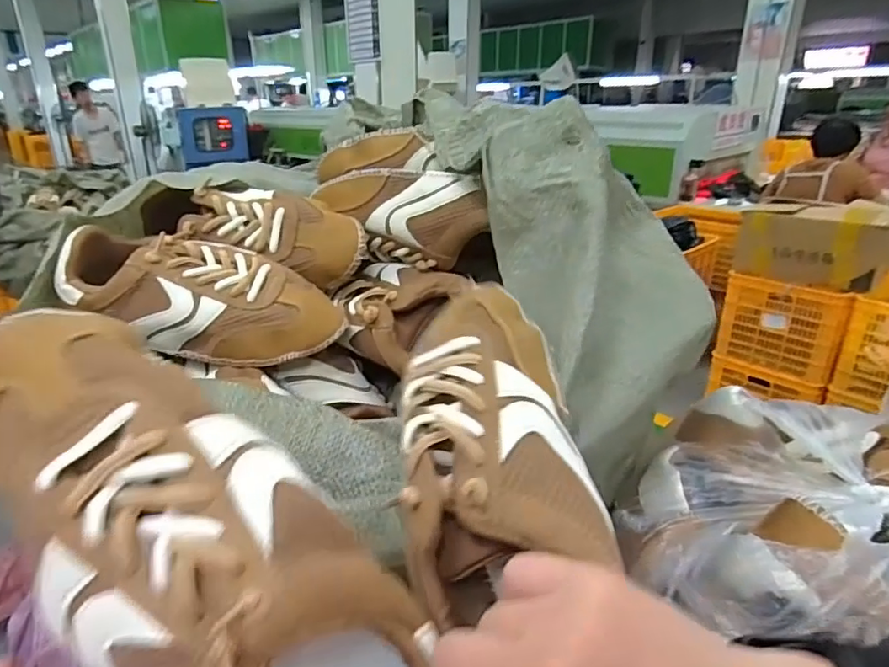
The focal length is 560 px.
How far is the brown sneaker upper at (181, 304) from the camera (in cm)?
43.9
